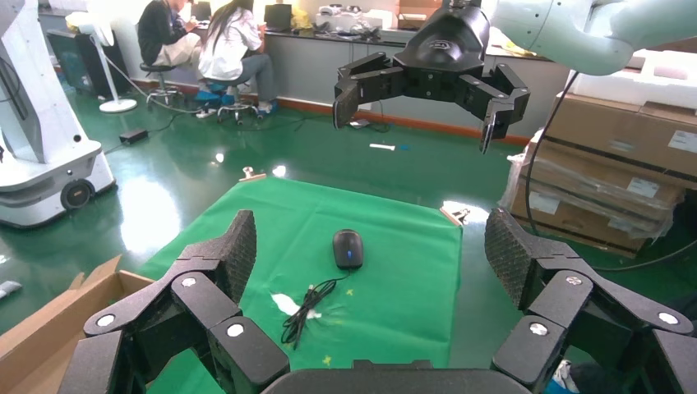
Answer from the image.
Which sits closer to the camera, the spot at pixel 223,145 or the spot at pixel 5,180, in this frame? The spot at pixel 5,180
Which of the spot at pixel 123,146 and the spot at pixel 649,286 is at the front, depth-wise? The spot at pixel 649,286
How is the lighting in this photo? The scene is brightly lit, with shiny reflections on the green floor.
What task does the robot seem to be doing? Probably picking up a computer mouse.
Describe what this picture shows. A robot's black gripper is held over a green cloth with a black wired computer mouse on it, with another robot gripper above, cardboard boxes to the sides and two people sitting at a bench in the background.
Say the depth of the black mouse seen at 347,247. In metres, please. About 0.69 metres
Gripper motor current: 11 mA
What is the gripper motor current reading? The gripper motor current reads 11 mA.
